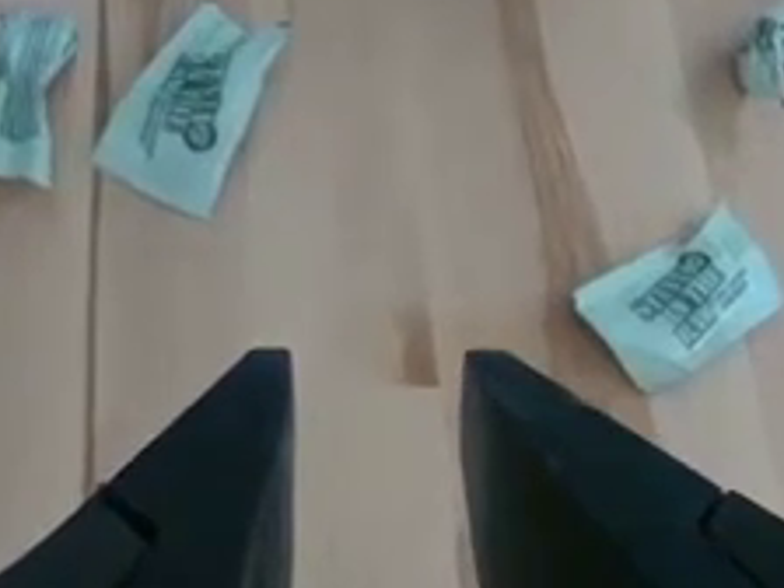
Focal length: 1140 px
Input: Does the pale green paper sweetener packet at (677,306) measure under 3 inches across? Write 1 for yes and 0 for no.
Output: 1
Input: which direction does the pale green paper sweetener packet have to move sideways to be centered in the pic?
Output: left
